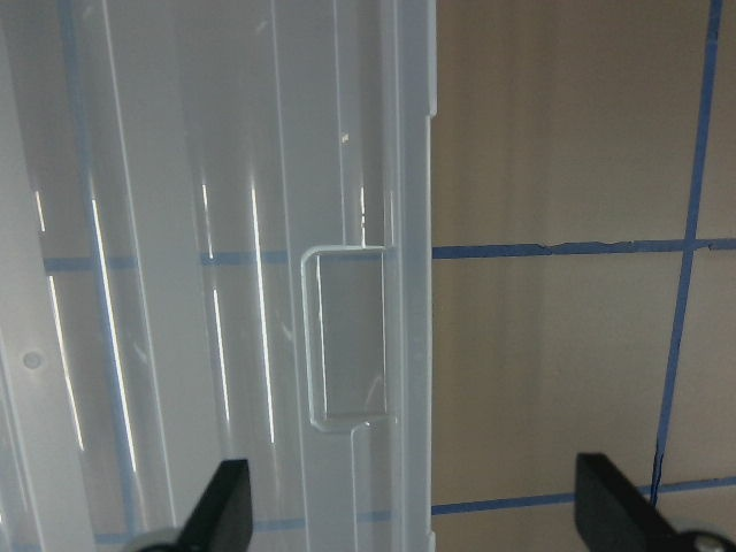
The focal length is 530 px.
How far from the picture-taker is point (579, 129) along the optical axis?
1.375 feet

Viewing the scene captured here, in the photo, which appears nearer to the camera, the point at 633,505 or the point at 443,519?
the point at 633,505

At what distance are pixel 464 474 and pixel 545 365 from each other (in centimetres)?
12.4

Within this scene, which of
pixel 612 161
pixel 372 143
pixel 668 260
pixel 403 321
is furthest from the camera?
pixel 668 260

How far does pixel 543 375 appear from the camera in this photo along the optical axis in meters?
0.468

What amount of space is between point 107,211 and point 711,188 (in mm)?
482

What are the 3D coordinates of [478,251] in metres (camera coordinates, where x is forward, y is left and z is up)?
(0.433, -0.085, 0.017)

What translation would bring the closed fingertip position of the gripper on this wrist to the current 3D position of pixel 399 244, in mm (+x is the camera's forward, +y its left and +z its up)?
(70, 0, 72)

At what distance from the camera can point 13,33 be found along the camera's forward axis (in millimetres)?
354

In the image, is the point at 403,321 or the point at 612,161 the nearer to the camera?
the point at 403,321

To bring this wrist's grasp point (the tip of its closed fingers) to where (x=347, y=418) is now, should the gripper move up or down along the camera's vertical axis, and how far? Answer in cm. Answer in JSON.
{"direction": "down", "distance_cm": 6.4}

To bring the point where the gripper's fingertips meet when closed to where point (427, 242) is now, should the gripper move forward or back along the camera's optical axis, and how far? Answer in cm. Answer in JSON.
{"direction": "forward", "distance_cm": 6.6}

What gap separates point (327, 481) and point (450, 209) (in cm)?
25.8

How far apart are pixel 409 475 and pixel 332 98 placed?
0.266 metres

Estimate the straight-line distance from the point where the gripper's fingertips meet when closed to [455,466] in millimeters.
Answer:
345

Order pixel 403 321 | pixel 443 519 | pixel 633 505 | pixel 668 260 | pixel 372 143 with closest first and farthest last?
1. pixel 633 505
2. pixel 403 321
3. pixel 372 143
4. pixel 668 260
5. pixel 443 519

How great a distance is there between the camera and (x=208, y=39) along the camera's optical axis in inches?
14.58

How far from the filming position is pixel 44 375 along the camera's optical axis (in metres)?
0.411

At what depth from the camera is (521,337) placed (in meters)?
0.456

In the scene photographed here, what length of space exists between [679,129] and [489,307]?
210 mm

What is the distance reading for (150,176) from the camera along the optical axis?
387 millimetres

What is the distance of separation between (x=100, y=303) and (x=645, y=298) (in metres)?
0.448

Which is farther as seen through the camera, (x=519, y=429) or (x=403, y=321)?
(x=519, y=429)

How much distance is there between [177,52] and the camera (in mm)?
370

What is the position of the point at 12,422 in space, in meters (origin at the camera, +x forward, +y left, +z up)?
(0.417, 0.286, -0.119)

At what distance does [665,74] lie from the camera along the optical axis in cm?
41.7

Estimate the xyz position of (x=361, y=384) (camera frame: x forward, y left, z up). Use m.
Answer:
(0.448, 0.011, -0.095)
